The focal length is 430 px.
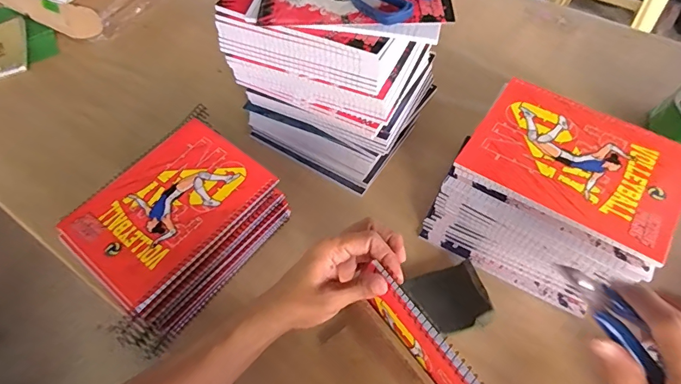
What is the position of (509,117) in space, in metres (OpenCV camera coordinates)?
(0.184, -0.081, 0.478)

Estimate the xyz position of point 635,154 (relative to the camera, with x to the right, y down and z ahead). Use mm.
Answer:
(297, -38, 446)

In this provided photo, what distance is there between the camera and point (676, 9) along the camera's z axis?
2175mm

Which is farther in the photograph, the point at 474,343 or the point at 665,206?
the point at 474,343

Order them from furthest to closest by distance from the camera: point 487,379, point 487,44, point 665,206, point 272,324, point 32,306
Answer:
1. point 32,306
2. point 487,44
3. point 487,379
4. point 665,206
5. point 272,324

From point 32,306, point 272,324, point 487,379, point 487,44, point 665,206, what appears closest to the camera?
point 272,324

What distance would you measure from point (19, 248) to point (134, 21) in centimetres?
145.1

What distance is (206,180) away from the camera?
19.26 inches

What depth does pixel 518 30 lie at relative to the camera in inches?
29.87

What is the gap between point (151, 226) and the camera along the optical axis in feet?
1.499

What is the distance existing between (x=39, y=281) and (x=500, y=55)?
1838 mm

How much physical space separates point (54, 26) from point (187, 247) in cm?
66.1

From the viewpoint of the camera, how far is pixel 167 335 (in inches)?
18.45

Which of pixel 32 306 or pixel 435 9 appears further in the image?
pixel 32 306

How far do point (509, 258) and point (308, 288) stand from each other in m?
0.277

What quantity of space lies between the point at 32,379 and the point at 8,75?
1269 mm

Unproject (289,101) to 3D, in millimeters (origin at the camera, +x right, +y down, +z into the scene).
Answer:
(-63, -110, 519)

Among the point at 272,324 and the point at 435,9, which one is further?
the point at 435,9

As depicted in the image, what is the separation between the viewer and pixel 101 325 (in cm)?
149.0

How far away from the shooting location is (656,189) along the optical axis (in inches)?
16.68

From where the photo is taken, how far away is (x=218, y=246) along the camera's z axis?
462mm

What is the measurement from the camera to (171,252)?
0.441m

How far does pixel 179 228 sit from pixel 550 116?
422mm
